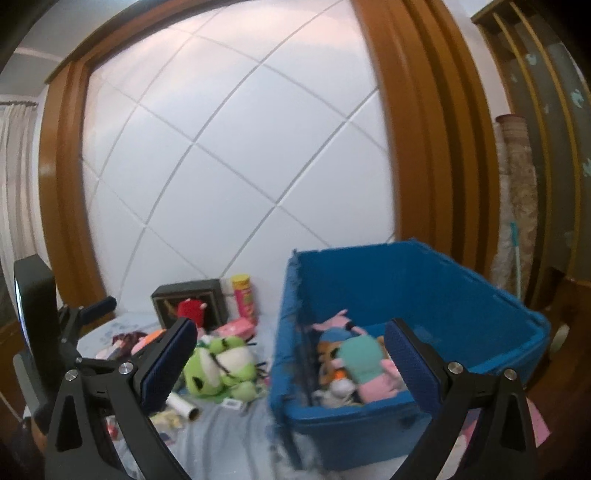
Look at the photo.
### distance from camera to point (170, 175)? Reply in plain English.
It's about 81.3 centimeters away.

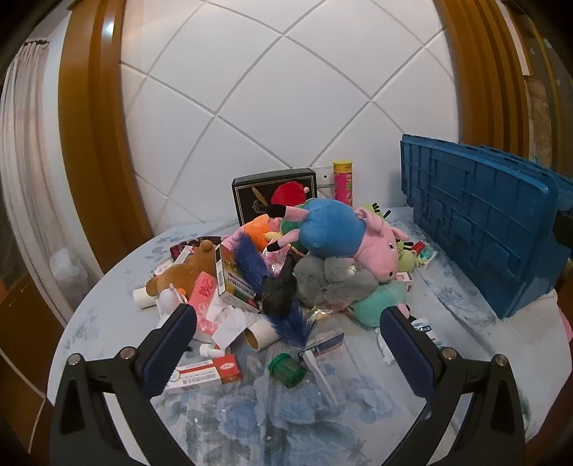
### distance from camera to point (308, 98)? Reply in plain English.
It's about 68.3 centimeters away.

